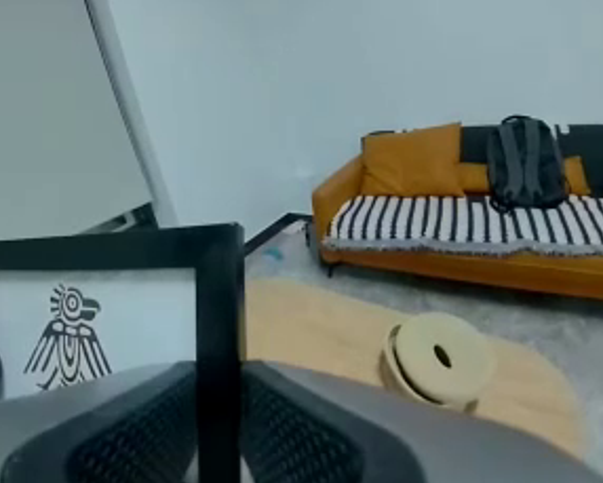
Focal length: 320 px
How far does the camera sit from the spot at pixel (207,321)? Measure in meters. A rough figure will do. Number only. 0.11
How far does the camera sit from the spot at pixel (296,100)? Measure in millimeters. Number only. 2023
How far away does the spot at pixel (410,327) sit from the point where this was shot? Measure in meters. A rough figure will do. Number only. 0.66
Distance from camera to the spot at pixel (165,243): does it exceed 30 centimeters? no
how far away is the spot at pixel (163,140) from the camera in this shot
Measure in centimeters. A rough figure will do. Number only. 150
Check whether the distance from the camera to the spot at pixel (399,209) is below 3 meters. yes
